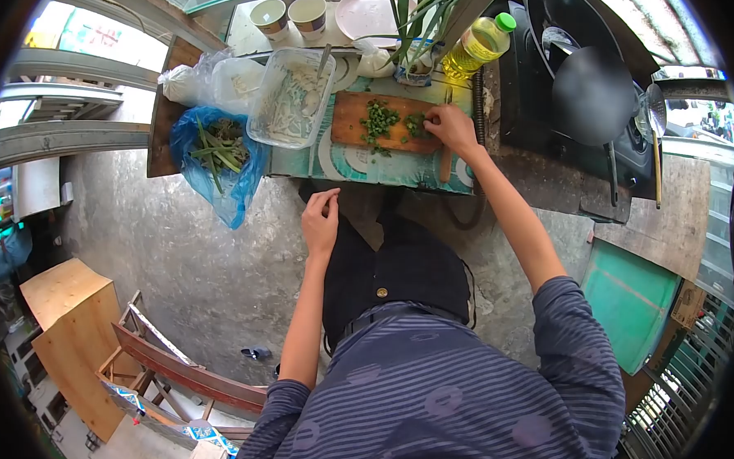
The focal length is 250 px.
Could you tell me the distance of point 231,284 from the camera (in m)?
1.488

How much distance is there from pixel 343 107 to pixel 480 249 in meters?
1.300

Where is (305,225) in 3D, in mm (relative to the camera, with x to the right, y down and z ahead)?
(-110, -8, 446)

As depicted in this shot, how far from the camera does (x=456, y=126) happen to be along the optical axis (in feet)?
1.304

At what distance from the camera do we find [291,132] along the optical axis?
49.5 centimetres

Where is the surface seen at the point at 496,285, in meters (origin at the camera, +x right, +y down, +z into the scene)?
(0.898, 0.391, 1.565)

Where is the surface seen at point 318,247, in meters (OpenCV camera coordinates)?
(-0.085, 0.031, 0.441)

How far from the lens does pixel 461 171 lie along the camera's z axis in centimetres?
53.3

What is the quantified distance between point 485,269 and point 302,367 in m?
1.487

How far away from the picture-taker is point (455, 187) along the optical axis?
0.541 meters

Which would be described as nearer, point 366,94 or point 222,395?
point 366,94

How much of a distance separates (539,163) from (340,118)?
0.514 meters

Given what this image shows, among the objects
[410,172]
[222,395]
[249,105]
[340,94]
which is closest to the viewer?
[249,105]

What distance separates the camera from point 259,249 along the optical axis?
1399 mm

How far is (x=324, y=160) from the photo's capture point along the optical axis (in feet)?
1.695

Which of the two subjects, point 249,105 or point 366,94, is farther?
point 366,94

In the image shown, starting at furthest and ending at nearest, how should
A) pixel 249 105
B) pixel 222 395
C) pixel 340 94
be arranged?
pixel 222 395, pixel 340 94, pixel 249 105

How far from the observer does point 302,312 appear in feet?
1.291

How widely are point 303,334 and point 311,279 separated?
0.096 meters

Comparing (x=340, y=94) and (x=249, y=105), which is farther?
(x=340, y=94)

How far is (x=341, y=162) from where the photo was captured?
1.703ft

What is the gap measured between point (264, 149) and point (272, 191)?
90.9 cm

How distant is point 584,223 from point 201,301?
319.1 centimetres
